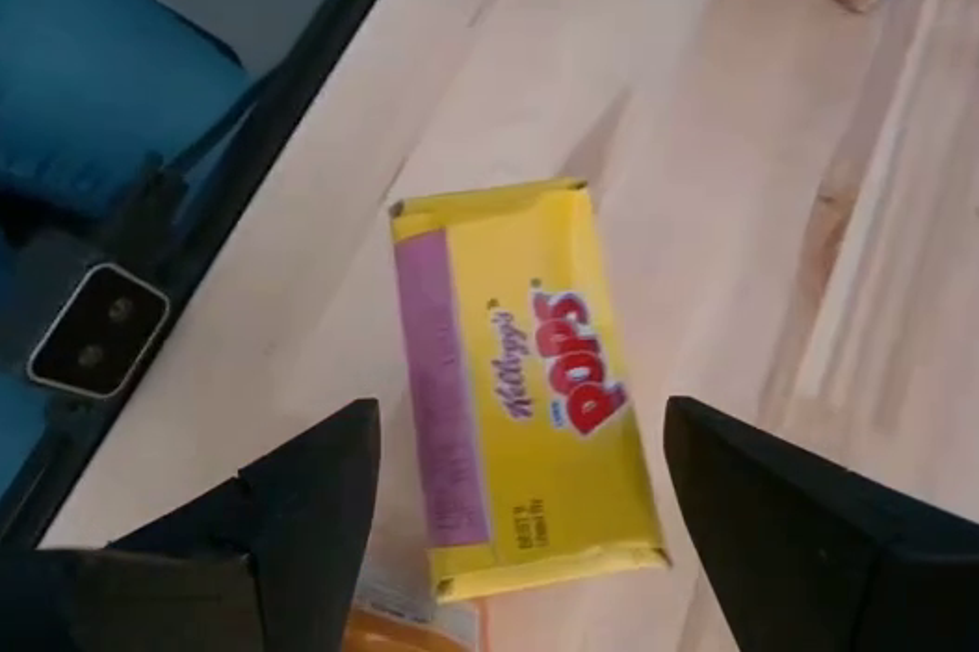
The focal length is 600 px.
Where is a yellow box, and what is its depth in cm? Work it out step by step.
Pixel: (532, 467)
Edge pixels: (483, 192), (551, 580)
Size in pixels = sqrt((551 - 483)^2 + (580 - 192)^2) = 394 px
Physical size ≈ 6.8 cm
Distance from the camera = focal length * physical size / size in pixels = 600 * 6.8 / 394 = 10.4 cm
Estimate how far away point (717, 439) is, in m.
0.09
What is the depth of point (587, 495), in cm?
9.8
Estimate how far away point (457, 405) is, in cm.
10.2
